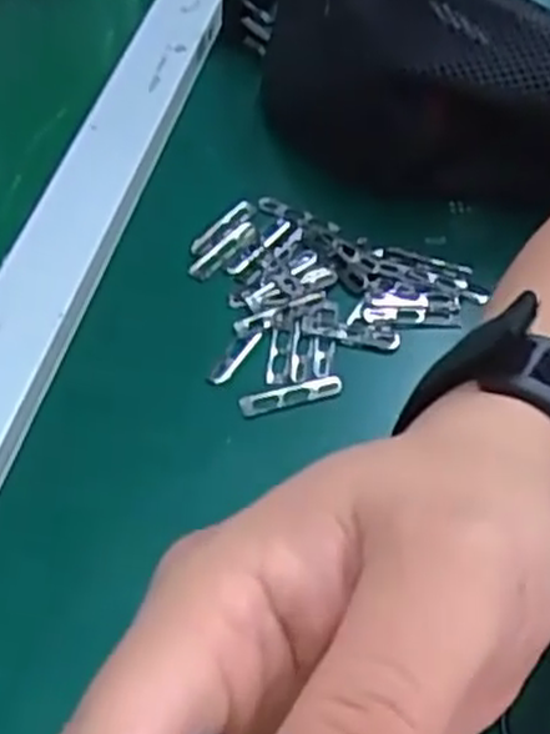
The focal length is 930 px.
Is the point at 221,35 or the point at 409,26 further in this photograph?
the point at 221,35

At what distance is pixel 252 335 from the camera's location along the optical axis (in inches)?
16.32

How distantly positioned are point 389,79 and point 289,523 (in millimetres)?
305

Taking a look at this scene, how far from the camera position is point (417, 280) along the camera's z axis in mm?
430

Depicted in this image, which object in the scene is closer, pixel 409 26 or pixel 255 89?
pixel 409 26

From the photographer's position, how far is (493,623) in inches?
5.49

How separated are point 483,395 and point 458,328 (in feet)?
0.695

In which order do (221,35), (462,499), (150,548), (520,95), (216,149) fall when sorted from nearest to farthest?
(462,499)
(150,548)
(520,95)
(216,149)
(221,35)

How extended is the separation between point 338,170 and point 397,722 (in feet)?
1.211

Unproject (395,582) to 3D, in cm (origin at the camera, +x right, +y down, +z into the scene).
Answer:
(1.8, 3.2, 13.9)

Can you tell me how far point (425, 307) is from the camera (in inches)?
16.56

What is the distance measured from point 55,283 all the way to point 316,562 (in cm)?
30.8

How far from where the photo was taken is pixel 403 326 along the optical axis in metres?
0.414

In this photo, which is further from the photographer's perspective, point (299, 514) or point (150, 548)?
point (150, 548)

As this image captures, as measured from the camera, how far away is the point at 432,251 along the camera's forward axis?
440 mm

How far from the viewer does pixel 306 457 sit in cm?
38.0

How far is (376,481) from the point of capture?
0.527 feet

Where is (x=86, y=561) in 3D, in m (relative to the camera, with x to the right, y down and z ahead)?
(-0.068, 0.070, 0.349)

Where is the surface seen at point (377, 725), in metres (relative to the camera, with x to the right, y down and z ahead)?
(0.014, 0.048, 0.127)

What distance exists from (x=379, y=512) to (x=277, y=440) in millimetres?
230

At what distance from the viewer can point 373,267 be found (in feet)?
1.420

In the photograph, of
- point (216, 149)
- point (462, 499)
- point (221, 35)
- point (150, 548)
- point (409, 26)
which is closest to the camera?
point (462, 499)

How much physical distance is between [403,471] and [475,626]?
32mm
